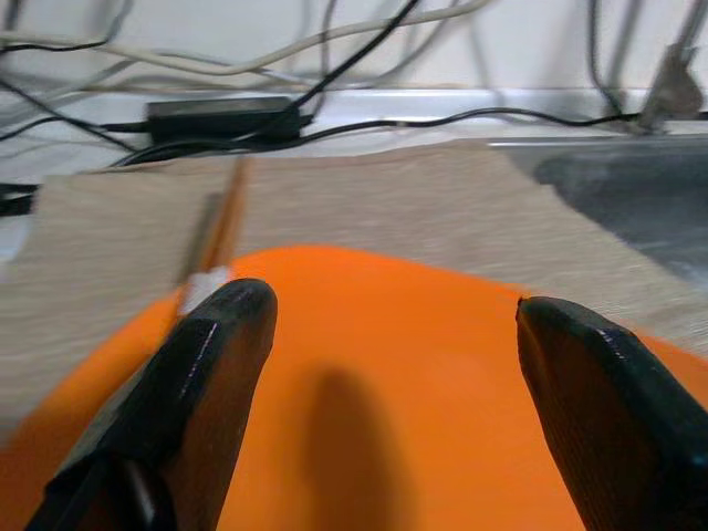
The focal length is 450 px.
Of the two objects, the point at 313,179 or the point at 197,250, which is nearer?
the point at 197,250

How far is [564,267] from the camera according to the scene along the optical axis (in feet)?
0.81

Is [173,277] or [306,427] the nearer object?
[306,427]

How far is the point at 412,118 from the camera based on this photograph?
480 mm

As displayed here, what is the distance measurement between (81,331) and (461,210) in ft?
0.75

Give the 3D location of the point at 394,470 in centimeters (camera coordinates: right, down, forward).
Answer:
(1.1, 6.0, 13.0)

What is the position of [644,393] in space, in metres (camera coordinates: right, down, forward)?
(0.041, 0.018, 0.063)

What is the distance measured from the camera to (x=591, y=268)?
0.803 ft

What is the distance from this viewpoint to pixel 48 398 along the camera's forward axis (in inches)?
5.74

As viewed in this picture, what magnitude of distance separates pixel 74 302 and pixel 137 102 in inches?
10.88

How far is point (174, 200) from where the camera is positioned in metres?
0.28

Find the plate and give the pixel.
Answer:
[387,376]

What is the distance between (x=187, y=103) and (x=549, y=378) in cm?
40.6

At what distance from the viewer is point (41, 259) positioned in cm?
23.1

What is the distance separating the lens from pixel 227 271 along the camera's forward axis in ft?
0.63

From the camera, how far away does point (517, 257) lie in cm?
25.3

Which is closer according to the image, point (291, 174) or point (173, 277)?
point (173, 277)

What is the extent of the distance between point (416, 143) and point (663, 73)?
0.921ft
